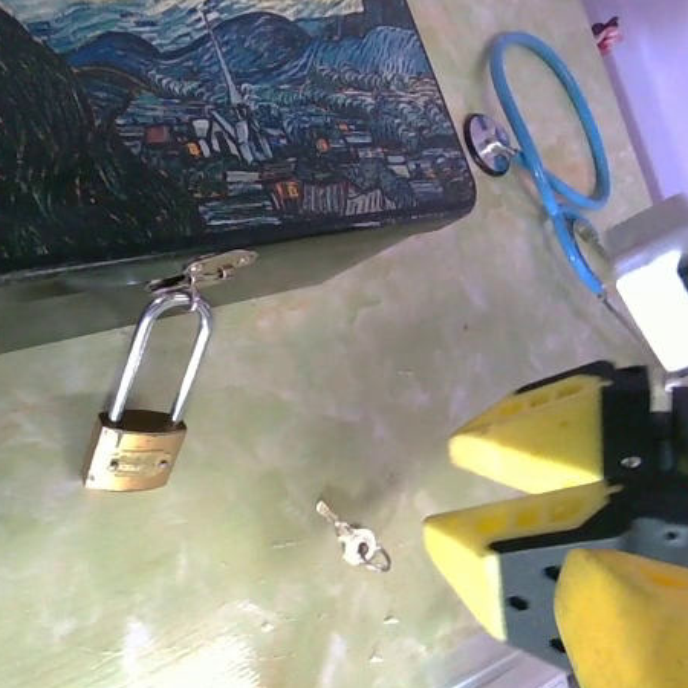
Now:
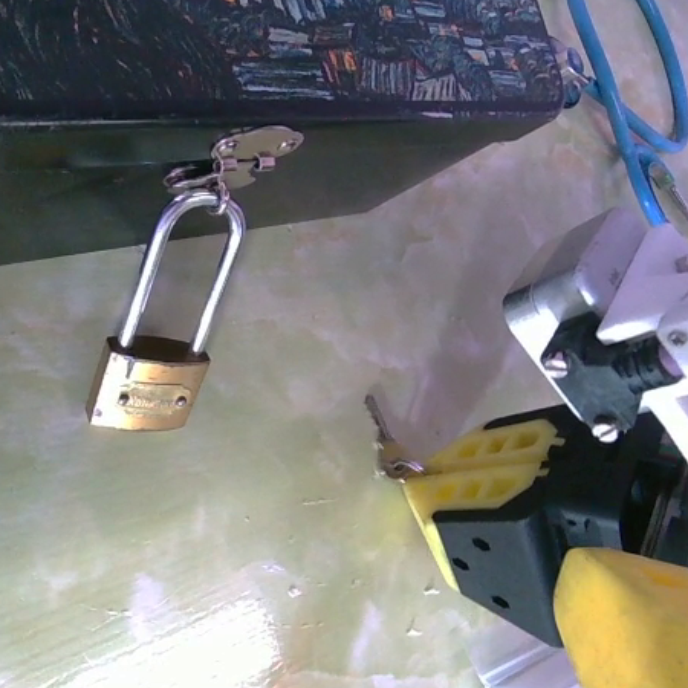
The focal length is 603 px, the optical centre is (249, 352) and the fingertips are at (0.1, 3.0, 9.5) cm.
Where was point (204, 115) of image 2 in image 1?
[178, 249]
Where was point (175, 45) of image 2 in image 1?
[153, 196]
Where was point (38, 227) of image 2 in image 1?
[38, 324]
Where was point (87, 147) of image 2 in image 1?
[87, 279]
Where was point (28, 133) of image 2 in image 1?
[44, 278]
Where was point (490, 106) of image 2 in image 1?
[411, 211]
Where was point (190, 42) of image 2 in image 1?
[165, 192]
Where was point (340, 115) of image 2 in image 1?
[286, 236]
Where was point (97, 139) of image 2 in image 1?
[94, 273]
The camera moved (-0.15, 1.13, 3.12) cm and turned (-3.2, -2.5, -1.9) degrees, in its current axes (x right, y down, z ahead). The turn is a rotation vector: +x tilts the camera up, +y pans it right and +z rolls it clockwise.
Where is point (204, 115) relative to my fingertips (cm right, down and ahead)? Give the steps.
Match in image 1: (178, 249)
Lens distortion: small
With the camera's turn undone = (178, 249) rotated by (3.2, 2.5, 1.9) degrees = (208, 213)
Parallax in y = 213 − 115 = 98 px
Pixels from centre = 213 − 352 = -139 px
Depth = (focal length × move down − pixels from centre × move ahead) / parallax = (603 × 1.13 − (-139) × 3.12) / 98 = (681.39 − (-433.68)) / 98 = 1115.07 / 98 = 11.4 cm
Right of the camera = (x − centre x) × depth / focal length = (204 − 249) × 11.4 / 603 = -0.9 cm
Down from the camera = (y − centre y) × depth / focal length = (115 − 352) × 11.4 / 603 = -4.5 cm
Offset = (right, down, depth) − fingertips = (-0.9, -4.5, 11.4) − (0.1, 3.0, 9.5) = (-1.0, -7.5, 1.9) cm
Between the fingers? no
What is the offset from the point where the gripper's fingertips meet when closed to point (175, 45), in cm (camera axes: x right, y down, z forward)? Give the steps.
Match in image 1: (153, 196)
Lens distortion: small
With the camera's turn undone = (153, 196) rotated by (3.2, 2.5, 1.9) degrees = (184, 158)
Parallax in y = 158 − 45 = 113 px
Pixels from centre = 158 − 352 = -194 px
Depth = (focal length × move down − pixels from centre × move ahead) / parallax = (603 × 1.13 − (-194) × 3.12) / 113 = (681.39 − (-605.28)) / 113 = 1286.67 / 113 = 11.4 cm
Right of the camera = (x − centre x) × depth / focal length = (175 − 249) × 11.4 / 603 = -1.4 cm
Down from the camera = (y − centre y) × depth / focal length = (45 − 352) × 11.4 / 603 = -5.8 cm
Offset = (right, down, depth) − fingertips = (-1.4, -5.8, 11.4) − (0.1, 3.0, 9.5) = (-1.5, -8.8, 1.9) cm
Between the fingers? no
